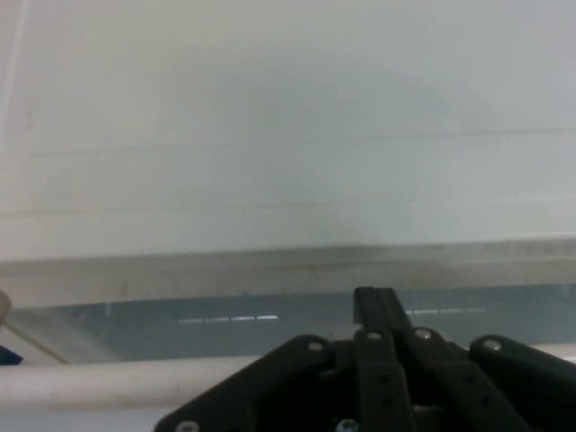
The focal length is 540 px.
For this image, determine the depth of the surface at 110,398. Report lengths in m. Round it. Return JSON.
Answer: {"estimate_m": 0.22}
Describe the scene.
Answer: A close view shows a large, smooth whitish panel with faint horizontal lines filling the upper part of the picture. Below its edge is a grey, slightly reflective strip, with a pale rounded bar running across beneath it. A black gripper with visible screws reaches in from the bottom, and bits of a brownish and a dark blue object show at the left edge.
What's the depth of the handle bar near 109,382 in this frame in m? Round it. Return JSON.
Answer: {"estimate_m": 0.22}
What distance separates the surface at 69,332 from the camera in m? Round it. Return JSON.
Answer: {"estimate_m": 0.32}
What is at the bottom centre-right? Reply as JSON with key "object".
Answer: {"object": "black robot gripper"}
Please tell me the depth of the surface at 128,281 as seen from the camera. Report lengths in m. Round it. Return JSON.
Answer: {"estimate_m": 0.24}
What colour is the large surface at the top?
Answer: Whitish, pale grey
